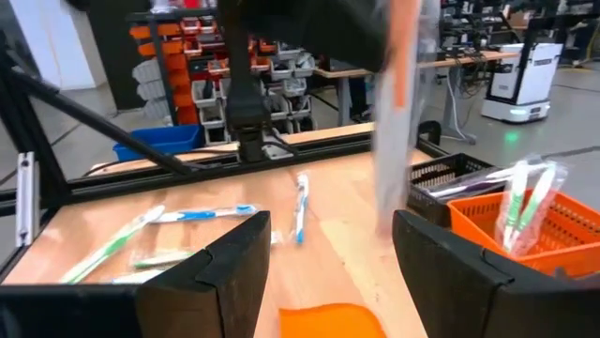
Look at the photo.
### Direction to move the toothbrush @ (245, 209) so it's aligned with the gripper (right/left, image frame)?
Right

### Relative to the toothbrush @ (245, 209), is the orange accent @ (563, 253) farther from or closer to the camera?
Closer

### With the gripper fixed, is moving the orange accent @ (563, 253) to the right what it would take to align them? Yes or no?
No

